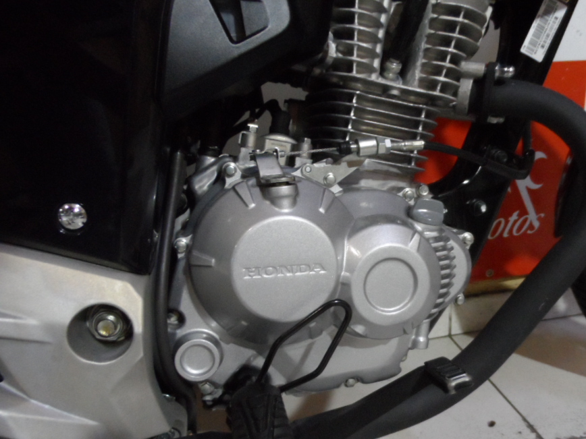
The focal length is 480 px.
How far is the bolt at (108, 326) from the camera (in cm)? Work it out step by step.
Endpoints: (86, 324), (130, 324)
Actual size ≈ 3.5 cm
Size in pixels = 130 − 86 = 44 px
Depth = focal length × actual size / size in pixels = 480 × 3.5 / 44 = 38.2 cm
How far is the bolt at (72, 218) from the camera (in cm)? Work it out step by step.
Endpoints: (57, 216), (87, 217)
Actual size ≈ 2.2 cm
Size in pixels = √((87 − 57)² + (217 − 216)²) = 30 px
Depth = focal length × actual size / size in pixels = 480 × 2.2 / 30 = 35.2 cm
